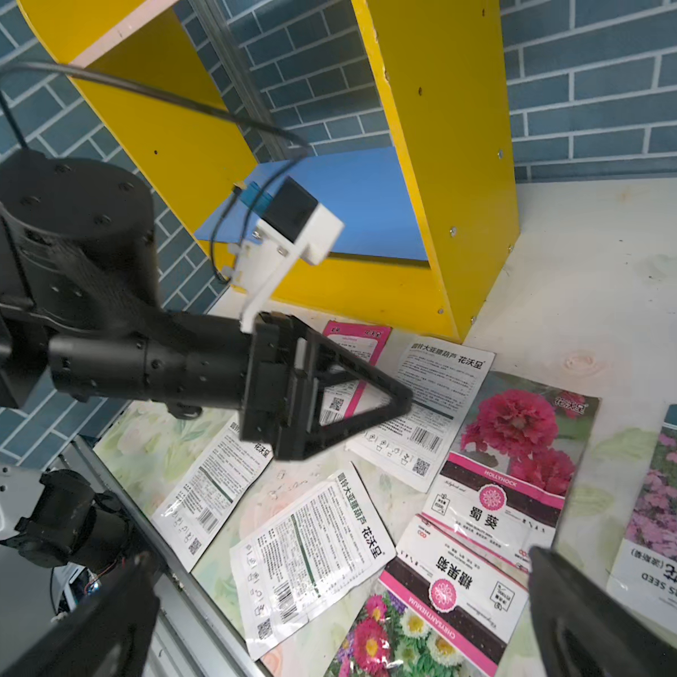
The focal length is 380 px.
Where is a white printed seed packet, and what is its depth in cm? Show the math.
Pixel: (323, 544)
Edge pixels: (239, 608), (373, 507)
Apparent span = √((373 - 239)² + (608 - 507)²) = 168 px
Actual span ≈ 17.5 cm
Distance from the camera = focal length × actual span / apparent span = 380 × 17.5 / 168 = 39.6 cm
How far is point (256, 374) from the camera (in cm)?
21.2
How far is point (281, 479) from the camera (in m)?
0.480
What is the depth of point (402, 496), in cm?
40.5
